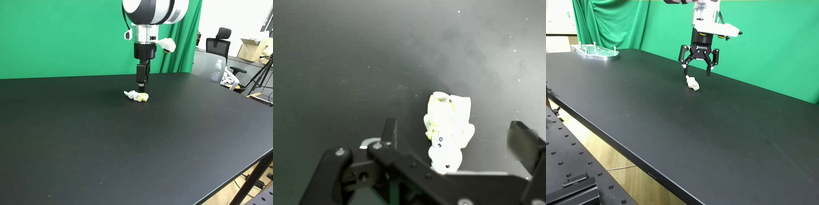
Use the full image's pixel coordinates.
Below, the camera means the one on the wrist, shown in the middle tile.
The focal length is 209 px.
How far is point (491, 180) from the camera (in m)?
0.092
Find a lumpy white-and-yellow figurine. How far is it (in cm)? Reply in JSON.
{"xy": [449, 122], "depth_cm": 18.8}
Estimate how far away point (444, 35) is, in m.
0.200
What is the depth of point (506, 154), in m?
0.224
